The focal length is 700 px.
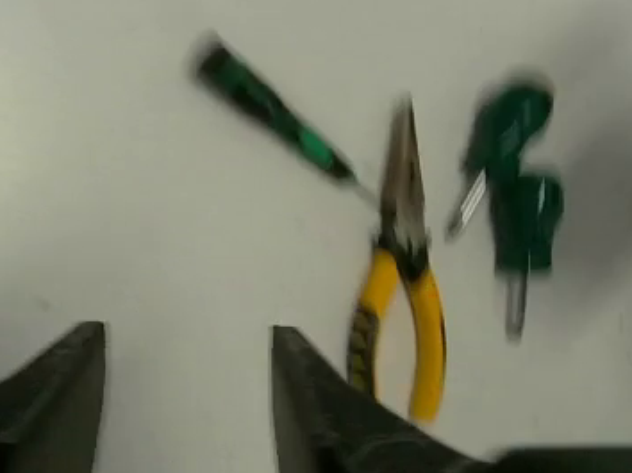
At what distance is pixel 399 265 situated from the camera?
1.238 feet

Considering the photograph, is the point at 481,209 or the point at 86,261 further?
the point at 481,209

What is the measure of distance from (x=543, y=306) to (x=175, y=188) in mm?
254

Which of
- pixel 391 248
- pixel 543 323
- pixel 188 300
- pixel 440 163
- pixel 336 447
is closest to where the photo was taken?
pixel 336 447

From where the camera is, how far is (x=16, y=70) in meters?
0.277

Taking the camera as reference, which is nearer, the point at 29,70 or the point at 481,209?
the point at 29,70

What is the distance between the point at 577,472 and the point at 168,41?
1.018ft

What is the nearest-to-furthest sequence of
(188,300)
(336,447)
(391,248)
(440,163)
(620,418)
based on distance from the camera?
(336,447)
(188,300)
(391,248)
(440,163)
(620,418)

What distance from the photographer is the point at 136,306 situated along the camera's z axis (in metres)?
0.301

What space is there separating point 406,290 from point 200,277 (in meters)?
0.122

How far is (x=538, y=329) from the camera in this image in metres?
0.450

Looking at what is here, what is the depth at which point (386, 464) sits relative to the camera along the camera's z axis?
75 millimetres

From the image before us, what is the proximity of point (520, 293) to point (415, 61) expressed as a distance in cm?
15.0

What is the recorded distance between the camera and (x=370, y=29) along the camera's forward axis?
1.272ft

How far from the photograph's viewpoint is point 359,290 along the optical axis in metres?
0.372

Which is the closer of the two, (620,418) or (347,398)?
(347,398)

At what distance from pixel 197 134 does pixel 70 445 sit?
0.231m

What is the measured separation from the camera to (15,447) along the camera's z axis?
0.256 ft

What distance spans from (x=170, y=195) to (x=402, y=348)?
155 mm

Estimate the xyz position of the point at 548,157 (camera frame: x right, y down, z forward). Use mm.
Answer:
(143, -48, 464)

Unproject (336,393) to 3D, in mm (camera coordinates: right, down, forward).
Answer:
(3, 23, 103)

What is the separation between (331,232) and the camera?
36.4cm

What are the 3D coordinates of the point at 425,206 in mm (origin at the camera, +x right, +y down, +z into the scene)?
(59, -16, 402)
